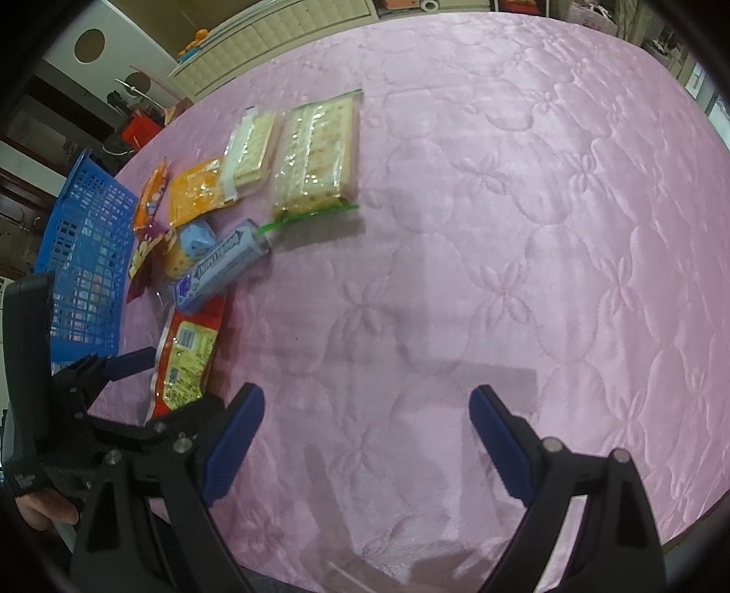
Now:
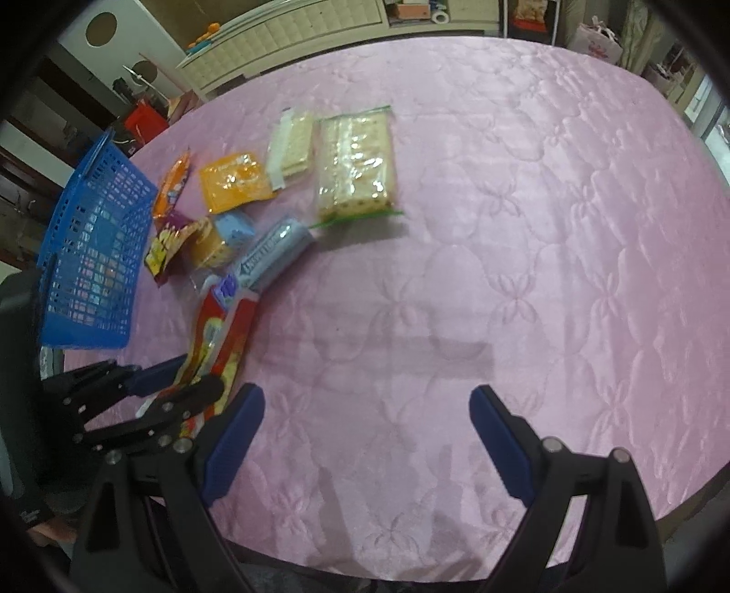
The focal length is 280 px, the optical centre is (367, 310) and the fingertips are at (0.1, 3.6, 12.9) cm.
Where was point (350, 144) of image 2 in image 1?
[309, 134]
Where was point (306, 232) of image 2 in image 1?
[259, 235]
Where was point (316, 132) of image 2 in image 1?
[278, 128]
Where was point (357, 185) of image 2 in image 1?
[310, 179]
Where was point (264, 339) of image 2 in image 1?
[227, 350]
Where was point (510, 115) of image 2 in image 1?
[493, 84]
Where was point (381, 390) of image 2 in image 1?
[343, 407]
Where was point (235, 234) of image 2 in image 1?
[194, 244]
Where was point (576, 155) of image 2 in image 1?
[571, 122]
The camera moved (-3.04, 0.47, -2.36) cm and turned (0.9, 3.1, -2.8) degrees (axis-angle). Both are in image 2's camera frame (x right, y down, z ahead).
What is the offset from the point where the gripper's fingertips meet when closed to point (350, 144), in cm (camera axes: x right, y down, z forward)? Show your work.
In image 1: (309, 134)
Lens distortion: too large to triangulate
Estimated depth ≈ 19.8 cm
Right of the camera ≈ -1.4 cm
Down from the camera ≈ -13.4 cm
From the fingertips = (right, down, depth) - fingertips = (-1.4, -13.4, 19.8) - (0.1, 3.6, 12.9) = (-1.5, -17.0, 6.9) cm
Between the fingers? no
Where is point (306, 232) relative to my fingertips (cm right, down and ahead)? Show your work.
In image 1: (259, 235)
Lens distortion: too large to triangulate
Estimated depth ≈ 18.1 cm
Right of the camera ≈ -4.1 cm
Down from the camera ≈ -5.2 cm
From the fingertips = (right, down, depth) - fingertips = (-4.1, -5.2, 18.1) - (0.1, 3.6, 12.9) = (-4.2, -8.8, 5.2) cm
Between the fingers? no
